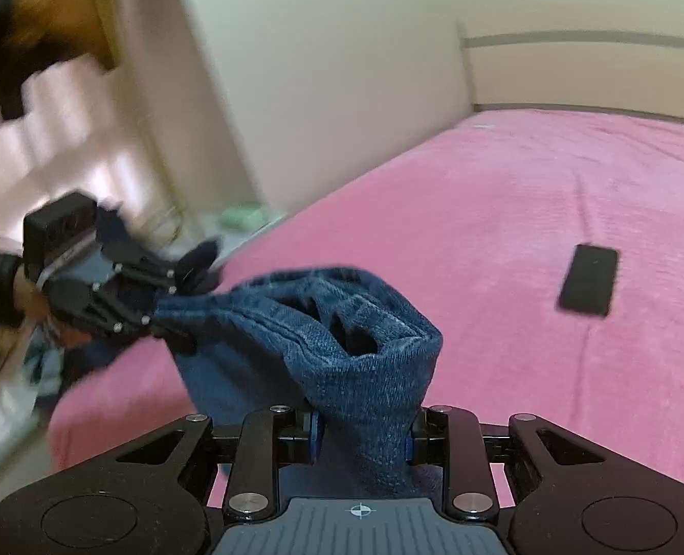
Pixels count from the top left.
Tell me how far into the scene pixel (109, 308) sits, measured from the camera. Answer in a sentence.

Relative to the camera, pixel (109, 308) sits at a depth of 275 millimeters.

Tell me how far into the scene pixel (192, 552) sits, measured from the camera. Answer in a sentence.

Relative to the camera, pixel (192, 552) sits at a depth of 41 millimeters.

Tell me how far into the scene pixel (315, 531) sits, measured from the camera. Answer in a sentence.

Relative to the camera, pixel (315, 531) sits at a depth of 49 millimeters.

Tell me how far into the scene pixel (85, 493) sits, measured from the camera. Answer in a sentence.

Relative to the camera, pixel (85, 493) sits at a depth of 48 millimeters.

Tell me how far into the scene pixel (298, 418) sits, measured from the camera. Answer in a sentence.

Relative to the camera, pixel (298, 418) sits at a depth of 98 millimeters.

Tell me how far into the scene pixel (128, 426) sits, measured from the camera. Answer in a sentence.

Relative to the camera, pixel (128, 426) sits at a depth of 430 millimeters.

